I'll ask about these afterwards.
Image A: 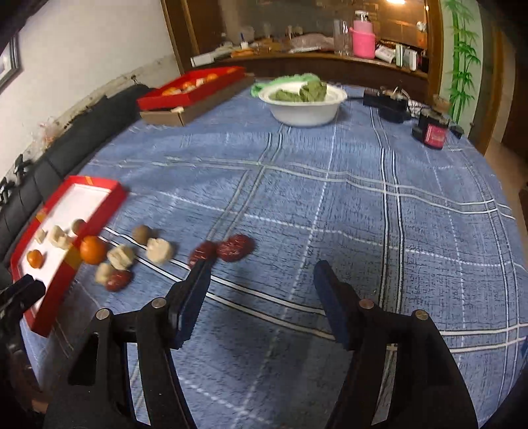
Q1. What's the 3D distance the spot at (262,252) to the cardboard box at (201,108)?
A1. approx. 0.401 m

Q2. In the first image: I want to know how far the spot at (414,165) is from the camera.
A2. approx. 0.212 m

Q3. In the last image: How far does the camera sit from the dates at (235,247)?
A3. approx. 0.158 m

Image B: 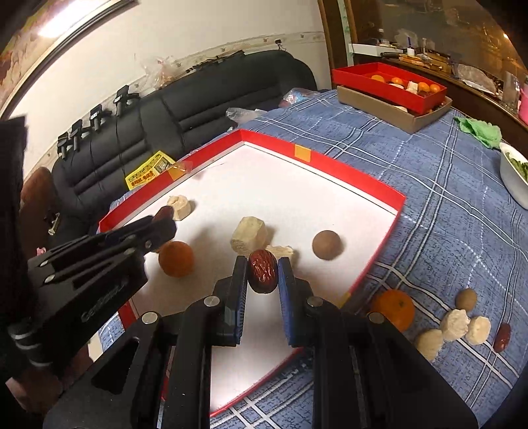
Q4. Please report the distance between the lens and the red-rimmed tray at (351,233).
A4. approx. 0.175 m

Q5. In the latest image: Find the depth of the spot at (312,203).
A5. approx. 0.209 m

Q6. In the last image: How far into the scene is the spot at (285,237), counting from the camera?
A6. approx. 0.187 m

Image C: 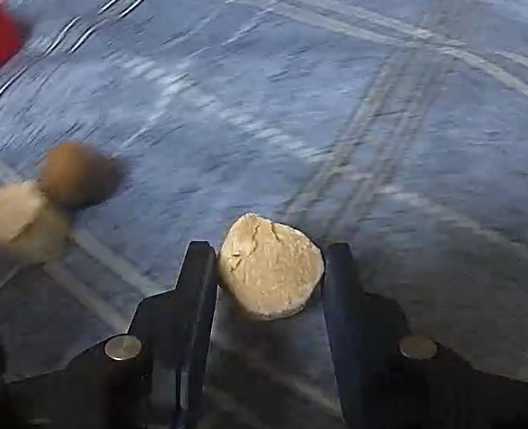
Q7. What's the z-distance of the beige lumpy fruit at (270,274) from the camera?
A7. approx. 0.116 m

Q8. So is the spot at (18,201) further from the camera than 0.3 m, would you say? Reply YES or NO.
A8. NO

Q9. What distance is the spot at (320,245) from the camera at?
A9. approx. 0.148 m

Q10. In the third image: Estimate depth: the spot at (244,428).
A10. approx. 0.121 m

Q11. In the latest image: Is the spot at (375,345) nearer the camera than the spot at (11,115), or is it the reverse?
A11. the spot at (375,345)

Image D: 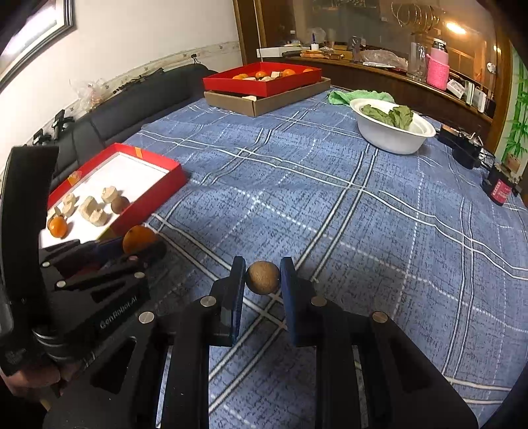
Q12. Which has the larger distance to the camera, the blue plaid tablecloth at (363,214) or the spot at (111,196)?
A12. the spot at (111,196)

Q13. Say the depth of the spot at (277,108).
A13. approx. 0.402 m

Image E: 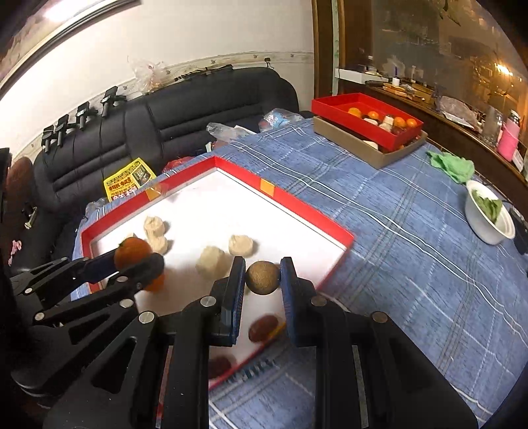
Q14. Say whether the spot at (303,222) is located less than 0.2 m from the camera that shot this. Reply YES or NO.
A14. NO

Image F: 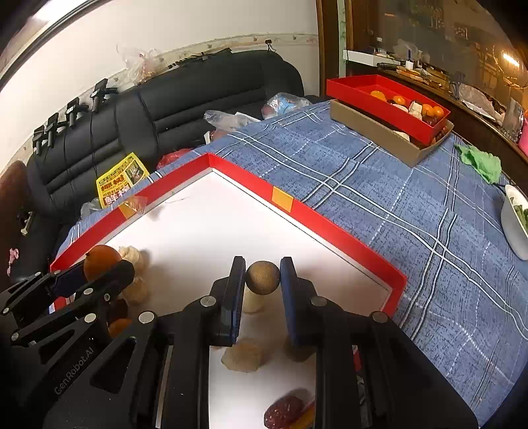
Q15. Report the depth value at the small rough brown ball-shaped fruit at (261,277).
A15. approx. 0.109 m

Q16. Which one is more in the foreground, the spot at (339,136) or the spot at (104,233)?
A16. the spot at (104,233)

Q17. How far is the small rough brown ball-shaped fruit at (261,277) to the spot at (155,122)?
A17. approx. 1.041 m

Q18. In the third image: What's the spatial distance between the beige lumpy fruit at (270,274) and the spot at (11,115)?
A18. approx. 0.145 m

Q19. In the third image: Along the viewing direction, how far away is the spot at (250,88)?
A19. approx. 0.184 m

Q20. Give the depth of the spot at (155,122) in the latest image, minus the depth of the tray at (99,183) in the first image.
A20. 0.576 m

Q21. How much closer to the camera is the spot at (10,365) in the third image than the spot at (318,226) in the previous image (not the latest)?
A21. 0.105 m

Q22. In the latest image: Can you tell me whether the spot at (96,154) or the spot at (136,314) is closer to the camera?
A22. the spot at (136,314)

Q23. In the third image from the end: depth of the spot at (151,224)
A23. approx. 0.200 m

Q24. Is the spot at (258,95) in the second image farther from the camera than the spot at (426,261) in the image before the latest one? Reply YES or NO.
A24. YES

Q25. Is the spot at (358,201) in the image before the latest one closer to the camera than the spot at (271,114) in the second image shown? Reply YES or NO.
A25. YES

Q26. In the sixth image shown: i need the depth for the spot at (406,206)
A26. approx. 0.201 m

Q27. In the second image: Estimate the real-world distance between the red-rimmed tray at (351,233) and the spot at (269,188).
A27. approx. 0.107 m

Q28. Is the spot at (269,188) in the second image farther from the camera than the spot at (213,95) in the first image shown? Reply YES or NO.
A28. NO

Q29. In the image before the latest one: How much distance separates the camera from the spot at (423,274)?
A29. approx. 0.182 m

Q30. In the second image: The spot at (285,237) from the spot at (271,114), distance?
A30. approx. 0.312 m

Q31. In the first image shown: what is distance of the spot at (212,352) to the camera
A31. approx. 0.117 m

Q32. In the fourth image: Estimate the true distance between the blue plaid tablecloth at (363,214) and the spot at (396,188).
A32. approx. 0.070 m

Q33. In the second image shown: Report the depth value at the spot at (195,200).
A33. approx. 0.246 m

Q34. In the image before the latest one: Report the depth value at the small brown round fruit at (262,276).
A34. approx. 0.110 m

